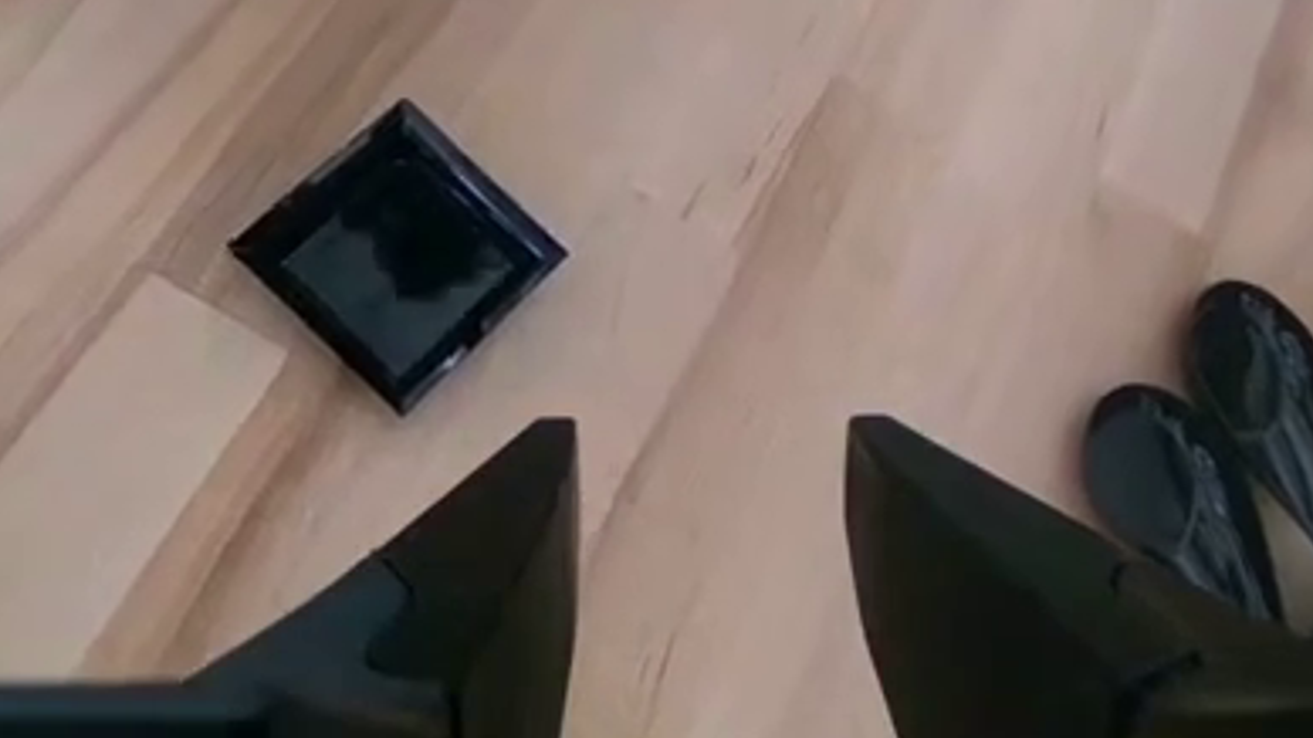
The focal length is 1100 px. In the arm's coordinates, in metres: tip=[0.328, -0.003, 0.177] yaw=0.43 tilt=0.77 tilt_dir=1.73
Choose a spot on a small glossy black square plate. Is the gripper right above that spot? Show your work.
Small glossy black square plate: pixel (397, 252)
Spot straight below the gripper: (483, 634)
Error right in the picture ≈ -0.029 m
Error up in the picture ≈ 0.096 m
Picture right, in the arm's axes = (cos(yaw), sin(yaw)) = (cos(0.43), sin(0.43)) = (0.909, 0.417)
Picture up, in the arm's axes = (-sin(yaw), cos(yaw)) = (-0.417, 0.909)
Move = error right · picture right + error up · picture up = -0.029 · (0.909, 0.417) + 0.096 · (-0.417, 0.909) = (-0.066, 0.075) m
Target = tip + move = (0.328, -0.003) + (-0.066, 0.075) = (0.262, 0.072) m
Length of the move = √((-0.066)² + 0.075²) = 0.100 m
Lined up (within 0.02 m)? 0.100 ≥ 0.02, so no
